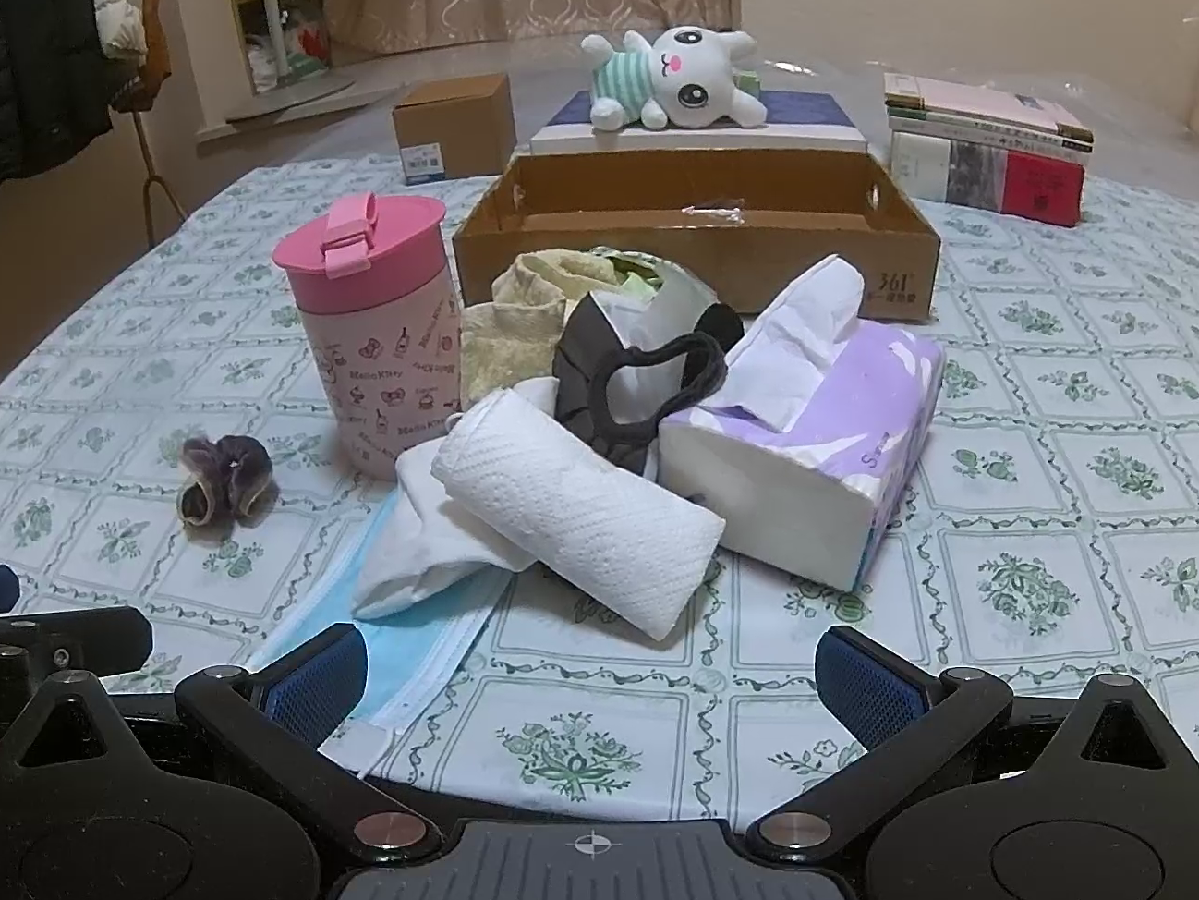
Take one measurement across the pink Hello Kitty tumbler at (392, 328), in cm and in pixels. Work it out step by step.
Actual size ~ 8.1 cm
Endpoints: (313, 358), (458, 304)
Size in the image = sqrt((458 - 313)**2 + (358 - 304)**2) = 155 px
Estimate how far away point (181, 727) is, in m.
0.07
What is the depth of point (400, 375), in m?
0.34
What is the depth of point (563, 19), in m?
1.94
